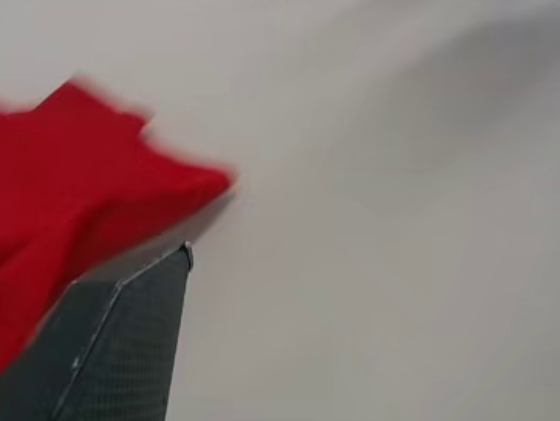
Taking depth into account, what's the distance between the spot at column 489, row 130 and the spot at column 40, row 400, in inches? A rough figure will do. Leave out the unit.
11
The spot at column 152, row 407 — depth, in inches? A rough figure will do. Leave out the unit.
3
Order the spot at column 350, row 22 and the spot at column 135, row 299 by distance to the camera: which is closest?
spot at column 135, row 299
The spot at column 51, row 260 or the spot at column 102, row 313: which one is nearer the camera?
spot at column 102, row 313
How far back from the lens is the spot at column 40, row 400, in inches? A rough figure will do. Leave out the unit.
2
